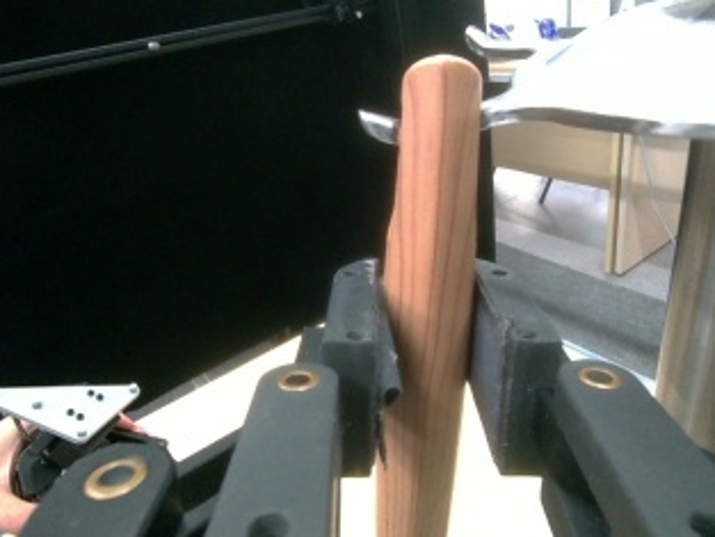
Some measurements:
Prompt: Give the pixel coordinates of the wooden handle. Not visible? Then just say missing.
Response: (x=430, y=277)

